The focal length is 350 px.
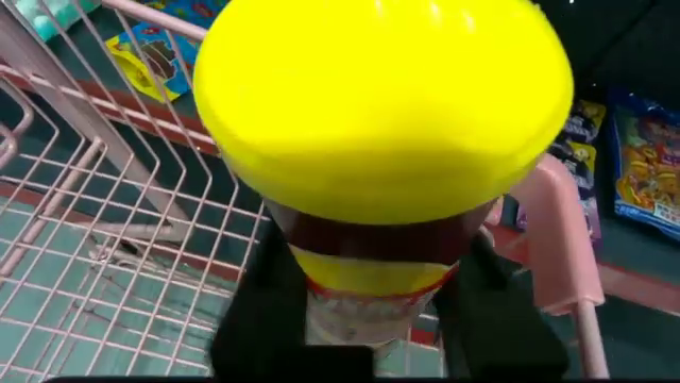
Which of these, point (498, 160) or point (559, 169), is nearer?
point (498, 160)

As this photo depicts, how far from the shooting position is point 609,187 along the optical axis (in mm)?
458

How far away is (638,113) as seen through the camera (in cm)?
50.5

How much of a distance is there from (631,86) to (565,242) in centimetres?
53.1

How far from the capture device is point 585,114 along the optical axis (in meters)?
0.508

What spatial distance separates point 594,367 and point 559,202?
71 mm

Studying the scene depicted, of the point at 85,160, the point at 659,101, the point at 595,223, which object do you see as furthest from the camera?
the point at 659,101

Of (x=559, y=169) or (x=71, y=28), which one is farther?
(x=71, y=28)

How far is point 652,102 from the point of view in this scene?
0.521 meters

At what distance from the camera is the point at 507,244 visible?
41.1cm

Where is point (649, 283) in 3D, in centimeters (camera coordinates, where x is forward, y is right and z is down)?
(40.6, 36.5, 10.1)

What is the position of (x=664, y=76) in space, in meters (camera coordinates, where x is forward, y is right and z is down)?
(0.500, 0.471, -0.178)

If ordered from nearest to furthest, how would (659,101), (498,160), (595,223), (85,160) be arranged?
(498,160)
(85,160)
(595,223)
(659,101)

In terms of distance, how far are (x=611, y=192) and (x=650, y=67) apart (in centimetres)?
20.4

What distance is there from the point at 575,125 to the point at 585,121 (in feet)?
0.070

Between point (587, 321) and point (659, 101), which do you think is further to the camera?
point (659, 101)

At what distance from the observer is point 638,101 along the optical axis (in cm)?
51.8

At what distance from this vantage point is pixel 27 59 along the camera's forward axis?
0.825 feet

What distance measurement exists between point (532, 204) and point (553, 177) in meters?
0.017

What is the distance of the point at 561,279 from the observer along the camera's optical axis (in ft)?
0.500

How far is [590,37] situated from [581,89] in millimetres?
86

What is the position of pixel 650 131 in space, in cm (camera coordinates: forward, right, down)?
(48.9, 44.1, -9.5)

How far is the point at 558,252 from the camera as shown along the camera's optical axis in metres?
0.158
